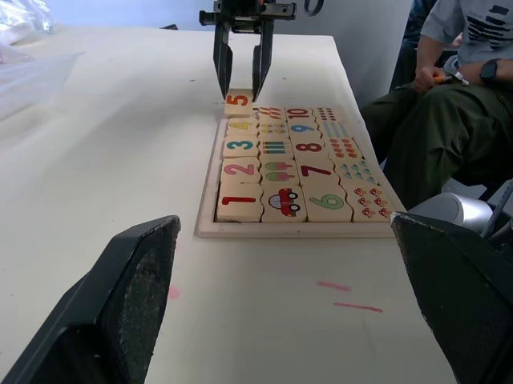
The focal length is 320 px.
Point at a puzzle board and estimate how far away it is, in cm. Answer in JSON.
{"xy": [291, 175], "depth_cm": 22.8}
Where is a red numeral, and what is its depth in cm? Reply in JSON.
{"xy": [227, 200], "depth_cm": 20.3}
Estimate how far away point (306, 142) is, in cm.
27.1
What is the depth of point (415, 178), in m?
0.907
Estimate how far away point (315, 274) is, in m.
0.164
